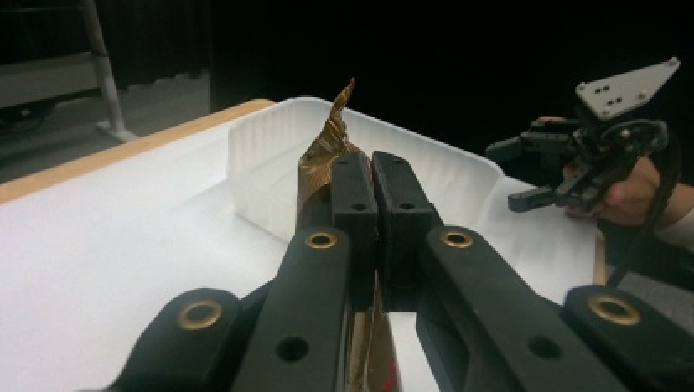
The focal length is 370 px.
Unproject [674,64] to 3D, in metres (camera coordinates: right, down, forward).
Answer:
(0.290, -0.117, 0.323)

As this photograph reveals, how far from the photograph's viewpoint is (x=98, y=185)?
1.290ft

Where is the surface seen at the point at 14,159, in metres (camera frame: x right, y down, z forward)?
(-1.387, -0.150, 1.491)

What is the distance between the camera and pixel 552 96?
841 mm

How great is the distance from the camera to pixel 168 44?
7.548ft

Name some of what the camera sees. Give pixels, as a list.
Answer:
- pouch (324, 153)

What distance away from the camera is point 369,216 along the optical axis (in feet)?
0.276

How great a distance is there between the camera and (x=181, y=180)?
42.2cm

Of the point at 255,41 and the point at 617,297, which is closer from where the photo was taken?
the point at 617,297

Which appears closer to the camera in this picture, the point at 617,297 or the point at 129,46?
the point at 617,297

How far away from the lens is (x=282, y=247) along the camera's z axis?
0.351 meters

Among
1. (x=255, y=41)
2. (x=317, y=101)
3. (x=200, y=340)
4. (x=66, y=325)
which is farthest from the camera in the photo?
(x=255, y=41)

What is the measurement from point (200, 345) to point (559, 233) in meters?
0.479

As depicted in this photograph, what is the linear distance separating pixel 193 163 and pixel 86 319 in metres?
0.232

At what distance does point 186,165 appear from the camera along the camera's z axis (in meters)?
0.450

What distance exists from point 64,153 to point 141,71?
2.921 feet

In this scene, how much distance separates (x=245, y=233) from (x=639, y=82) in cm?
39.3

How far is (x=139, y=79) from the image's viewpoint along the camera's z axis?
89.06 inches
